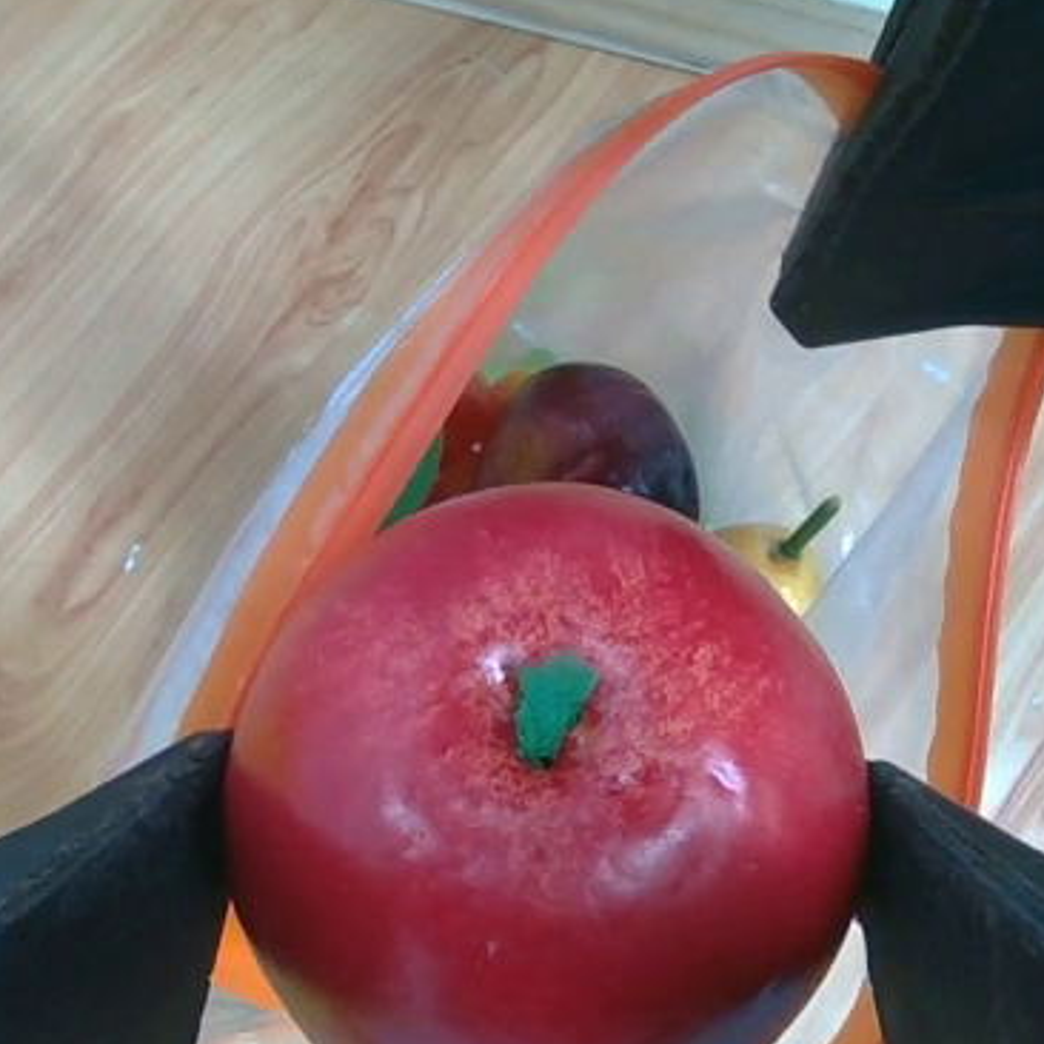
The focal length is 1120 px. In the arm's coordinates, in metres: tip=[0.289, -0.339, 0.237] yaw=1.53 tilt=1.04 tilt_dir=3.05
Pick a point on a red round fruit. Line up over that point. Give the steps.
Red round fruit: at (534, 928)
Where the gripper would land: (542, 770)
Error right in the image: about -0.004 m
Error up in the image: about -0.017 m
Image right, in the arm's axes = (cos(yaw), sin(yaw)) = (cos(1.53), sin(1.53)) = (0.041, 0.999)
Image up, in the arm's axes = (-sin(yaw), cos(yaw)) = (-0.999, 0.041)
Move = error right * image right + error up * image up = -0.004 * (0.041, 0.999) + (-0.017) * (-0.999, 0.041) = (0.017, -0.005) m
New position = tip + move = (0.289, -0.339) + (0.017, -0.005) = (0.306, -0.344) m
Distance to move = sqrt(0.017^2 + (-0.005)^2) = 0.018 m
Lined up already (within 0.02 m)? 0.018 < 0.02, so yes
